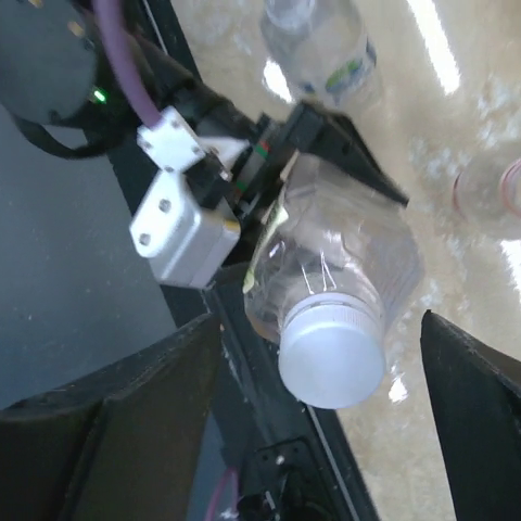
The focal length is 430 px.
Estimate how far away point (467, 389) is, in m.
0.100
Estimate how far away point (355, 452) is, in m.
0.481
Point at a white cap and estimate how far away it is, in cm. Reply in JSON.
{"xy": [332, 353], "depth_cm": 15.2}
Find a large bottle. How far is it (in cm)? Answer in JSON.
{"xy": [334, 270], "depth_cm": 18.4}
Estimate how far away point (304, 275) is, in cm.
18.9
